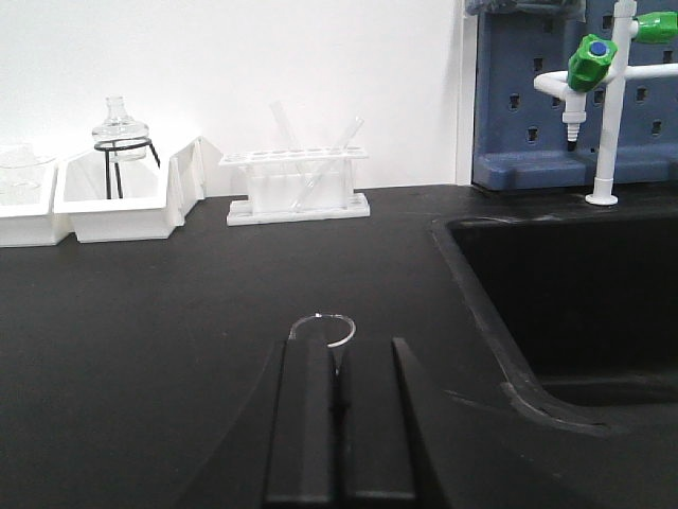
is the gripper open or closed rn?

slightly open

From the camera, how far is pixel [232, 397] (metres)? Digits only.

0.383

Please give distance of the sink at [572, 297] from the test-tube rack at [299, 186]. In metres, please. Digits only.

0.422

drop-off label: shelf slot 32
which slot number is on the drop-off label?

slot 32

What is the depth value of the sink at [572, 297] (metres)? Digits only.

0.749

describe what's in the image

A black lab bench with a sink on the right, white trays and a rack of tubes along the back, green-handled taps, and dark gripper fingers in the foreground.

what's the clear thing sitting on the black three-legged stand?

a glass vessel

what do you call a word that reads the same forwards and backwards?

a palindrome

